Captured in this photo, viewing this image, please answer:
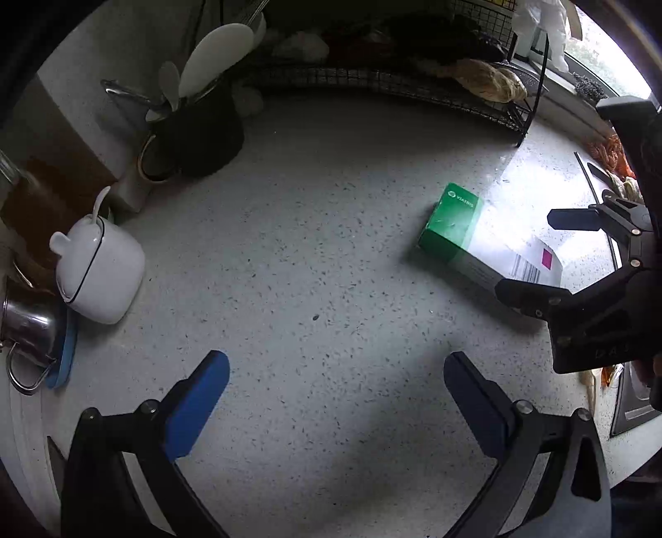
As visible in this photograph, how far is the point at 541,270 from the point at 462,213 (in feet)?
0.258

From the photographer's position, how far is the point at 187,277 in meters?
0.185

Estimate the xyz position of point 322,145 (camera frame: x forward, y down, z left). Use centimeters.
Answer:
(22.4, -13.3, 1.3)

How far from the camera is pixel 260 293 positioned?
176 millimetres

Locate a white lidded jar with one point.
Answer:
(99,273)

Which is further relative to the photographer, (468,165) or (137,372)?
(468,165)

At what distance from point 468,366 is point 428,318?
77 mm

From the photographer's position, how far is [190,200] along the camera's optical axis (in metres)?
0.213

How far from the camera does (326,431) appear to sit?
0.142 metres

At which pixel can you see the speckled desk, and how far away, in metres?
[290,257], 0.185 metres

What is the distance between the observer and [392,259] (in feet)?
0.589

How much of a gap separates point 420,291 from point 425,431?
99 millimetres

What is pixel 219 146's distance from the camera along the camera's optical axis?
0.202 metres

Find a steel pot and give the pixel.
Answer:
(25,331)

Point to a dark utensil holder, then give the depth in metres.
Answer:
[203,137], 0.180 metres

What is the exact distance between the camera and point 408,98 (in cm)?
24.9

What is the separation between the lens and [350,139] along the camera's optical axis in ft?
0.738

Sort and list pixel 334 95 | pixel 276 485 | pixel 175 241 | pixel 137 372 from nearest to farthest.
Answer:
pixel 276 485
pixel 137 372
pixel 175 241
pixel 334 95

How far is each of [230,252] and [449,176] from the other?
20.8cm

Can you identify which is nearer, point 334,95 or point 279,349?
point 279,349

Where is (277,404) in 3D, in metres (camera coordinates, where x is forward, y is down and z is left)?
(0.149, 0.083, 0.039)
